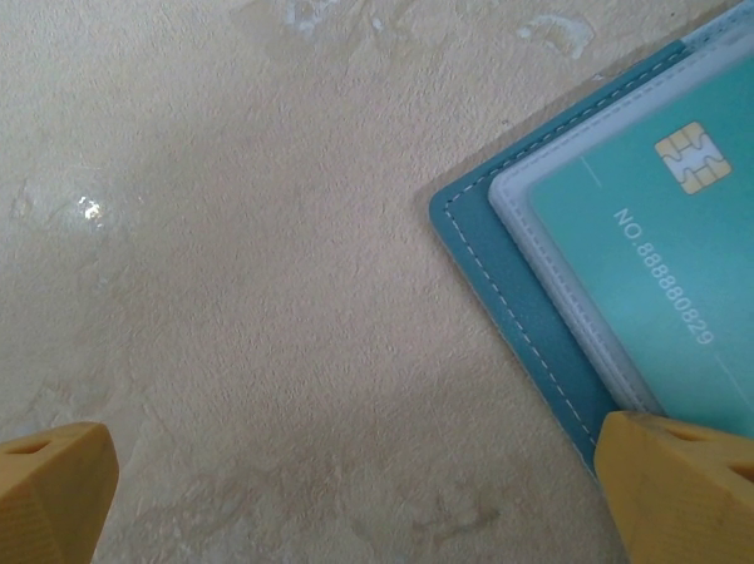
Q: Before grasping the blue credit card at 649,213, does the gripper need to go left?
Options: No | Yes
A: No
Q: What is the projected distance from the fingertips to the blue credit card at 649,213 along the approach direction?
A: 0.017 m
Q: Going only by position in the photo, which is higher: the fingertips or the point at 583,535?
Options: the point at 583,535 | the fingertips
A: the fingertips
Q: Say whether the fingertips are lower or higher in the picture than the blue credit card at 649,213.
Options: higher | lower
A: lower
